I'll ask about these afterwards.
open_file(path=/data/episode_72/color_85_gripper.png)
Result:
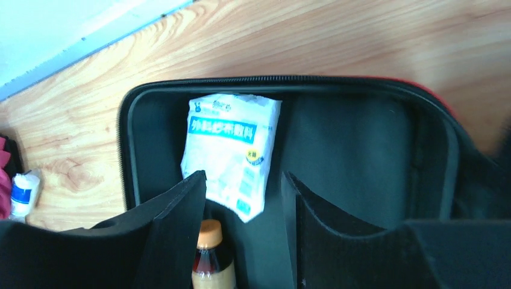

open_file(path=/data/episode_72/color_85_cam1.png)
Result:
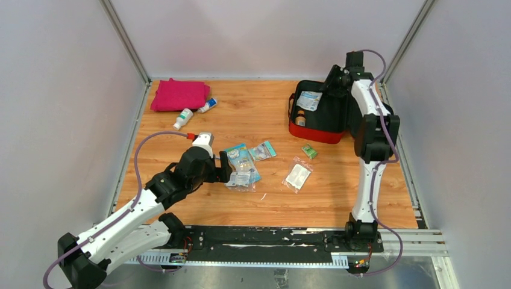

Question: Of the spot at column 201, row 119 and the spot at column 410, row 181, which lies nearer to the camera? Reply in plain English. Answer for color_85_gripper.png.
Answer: The spot at column 410, row 181 is closer.

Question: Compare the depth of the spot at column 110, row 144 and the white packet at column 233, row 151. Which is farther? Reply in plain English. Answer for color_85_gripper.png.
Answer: The farther one is the spot at column 110, row 144.

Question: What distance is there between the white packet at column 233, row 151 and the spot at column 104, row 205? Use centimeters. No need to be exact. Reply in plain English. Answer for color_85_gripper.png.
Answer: Best guess: 28 centimeters.

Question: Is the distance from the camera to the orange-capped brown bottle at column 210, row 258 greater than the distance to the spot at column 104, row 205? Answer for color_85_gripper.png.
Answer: no

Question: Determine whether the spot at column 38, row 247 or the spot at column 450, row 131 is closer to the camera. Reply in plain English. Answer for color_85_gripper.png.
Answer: The spot at column 38, row 247 is closest.

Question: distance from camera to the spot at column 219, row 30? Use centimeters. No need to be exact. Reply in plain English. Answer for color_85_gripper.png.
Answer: The depth is 25 centimeters.

